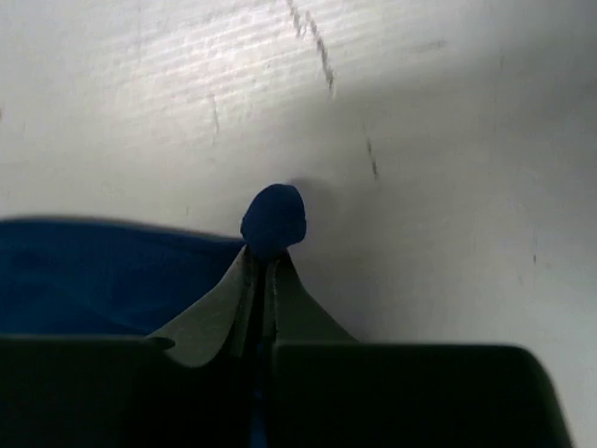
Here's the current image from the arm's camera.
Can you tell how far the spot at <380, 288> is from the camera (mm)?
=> about 161mm
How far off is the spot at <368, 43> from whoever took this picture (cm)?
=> about 14.1cm
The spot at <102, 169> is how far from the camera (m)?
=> about 0.154m
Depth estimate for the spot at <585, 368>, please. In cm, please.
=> about 16.6cm
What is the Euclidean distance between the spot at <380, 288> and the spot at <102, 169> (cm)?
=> about 10.1cm
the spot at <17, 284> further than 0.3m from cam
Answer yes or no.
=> no
